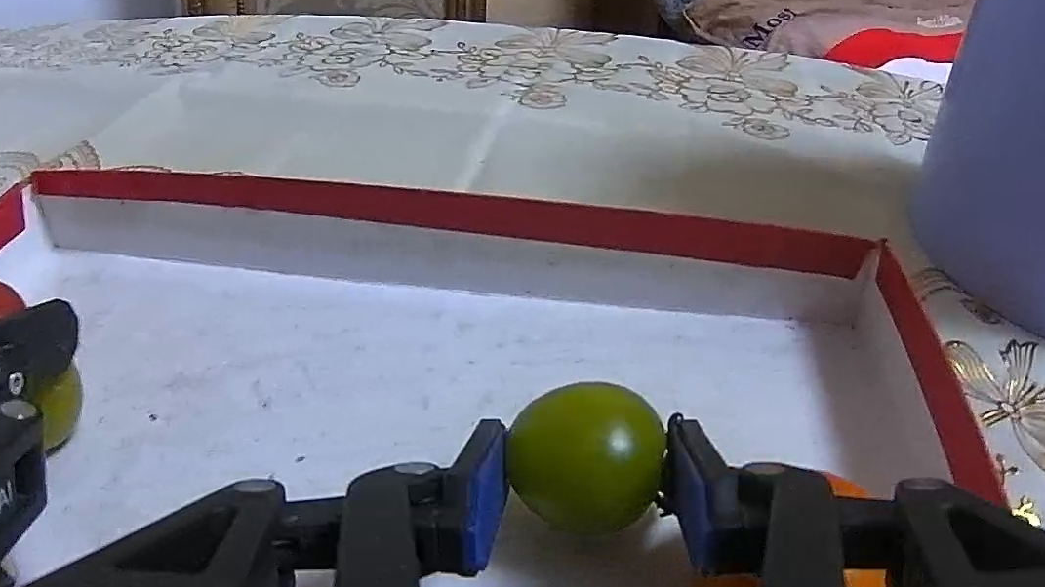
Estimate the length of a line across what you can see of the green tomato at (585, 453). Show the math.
True span ≈ 3.0 cm
Opposite edges: (576, 535), (594, 382)
Span in the image = √((594 − 576)² + (535 − 382)²) = 154 px
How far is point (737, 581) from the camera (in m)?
0.132
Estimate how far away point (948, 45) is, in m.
1.018
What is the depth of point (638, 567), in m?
0.160
